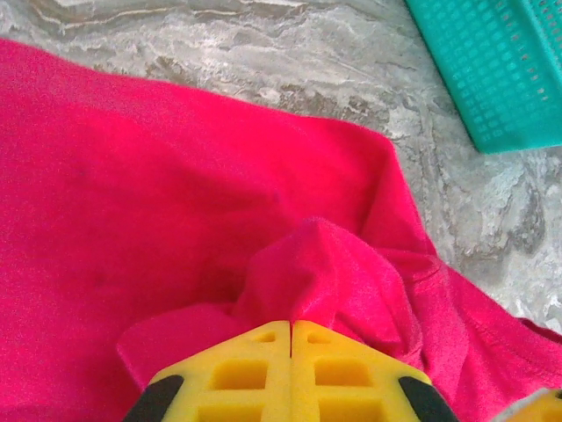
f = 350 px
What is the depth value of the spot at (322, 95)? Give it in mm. 287 mm
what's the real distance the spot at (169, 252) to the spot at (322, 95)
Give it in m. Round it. 0.18 m
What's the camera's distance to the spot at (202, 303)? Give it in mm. 167 mm
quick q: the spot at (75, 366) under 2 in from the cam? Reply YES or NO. NO
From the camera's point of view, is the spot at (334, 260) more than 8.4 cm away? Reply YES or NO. YES
